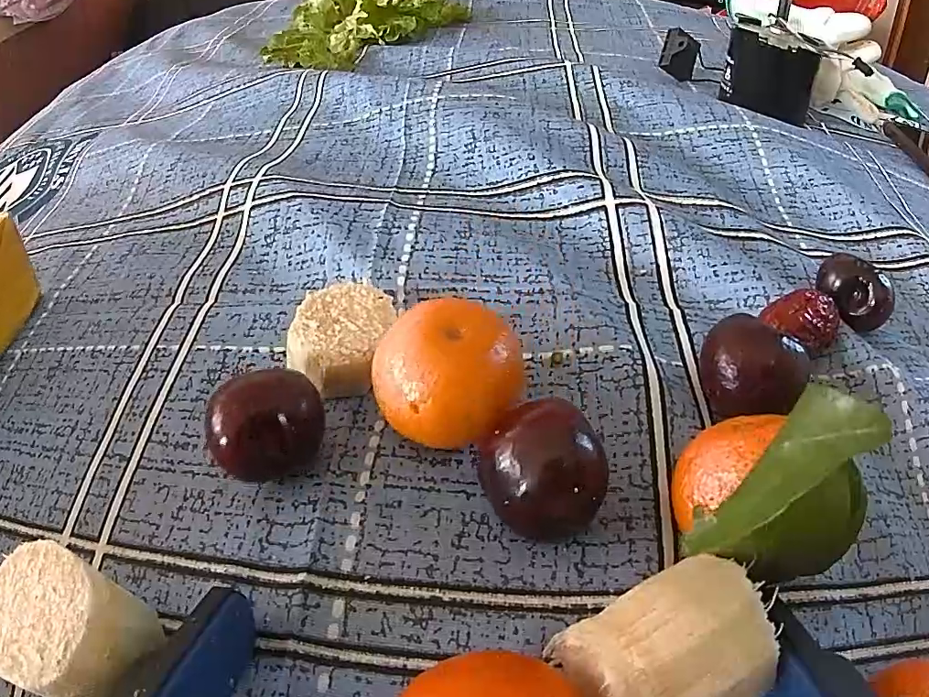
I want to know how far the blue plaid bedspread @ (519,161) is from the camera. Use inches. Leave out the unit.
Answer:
8.0
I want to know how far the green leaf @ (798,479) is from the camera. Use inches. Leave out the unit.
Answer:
3.4
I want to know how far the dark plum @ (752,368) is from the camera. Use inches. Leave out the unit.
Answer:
5.1
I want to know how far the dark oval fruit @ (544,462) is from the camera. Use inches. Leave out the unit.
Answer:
4.3
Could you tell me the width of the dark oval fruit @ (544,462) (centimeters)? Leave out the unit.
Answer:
2.6
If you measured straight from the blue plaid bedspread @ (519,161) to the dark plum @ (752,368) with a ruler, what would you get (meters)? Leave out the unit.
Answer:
0.128
